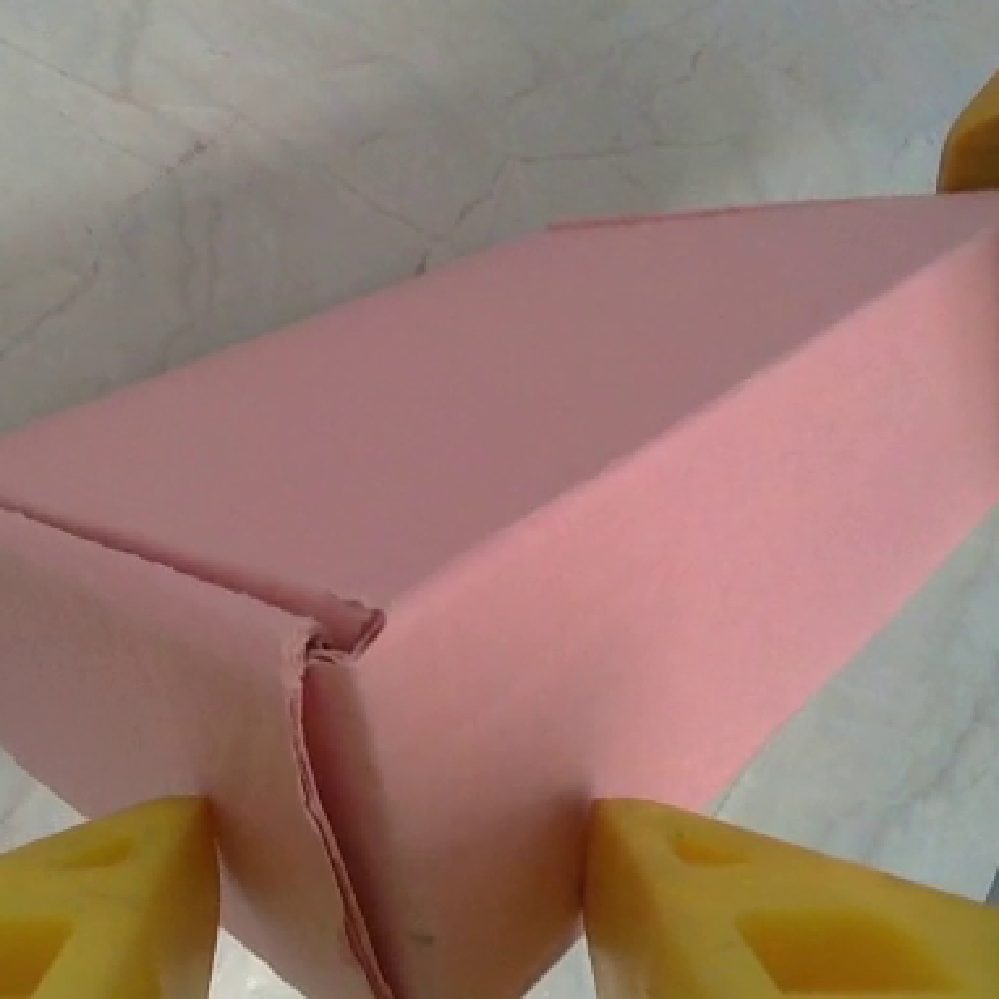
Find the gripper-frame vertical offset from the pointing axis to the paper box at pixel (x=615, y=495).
31 mm up
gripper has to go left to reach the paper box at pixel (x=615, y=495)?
no
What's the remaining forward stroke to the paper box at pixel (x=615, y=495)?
12 mm
